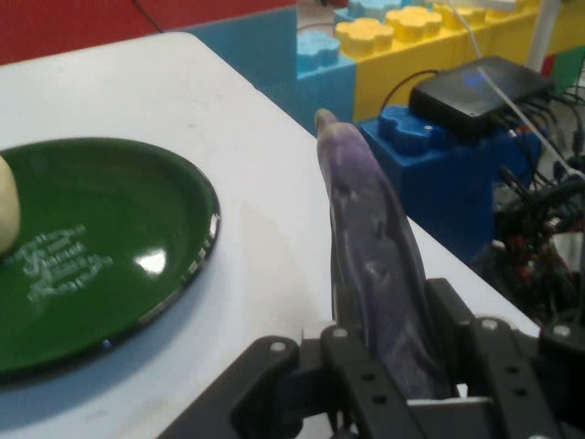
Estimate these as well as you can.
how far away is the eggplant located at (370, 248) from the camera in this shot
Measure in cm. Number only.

18.6

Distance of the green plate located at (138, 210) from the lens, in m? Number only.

0.403

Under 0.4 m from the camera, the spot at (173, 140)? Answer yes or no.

no

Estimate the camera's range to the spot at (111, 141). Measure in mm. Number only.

425

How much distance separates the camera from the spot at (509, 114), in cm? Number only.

91.0

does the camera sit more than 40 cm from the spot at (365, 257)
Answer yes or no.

no

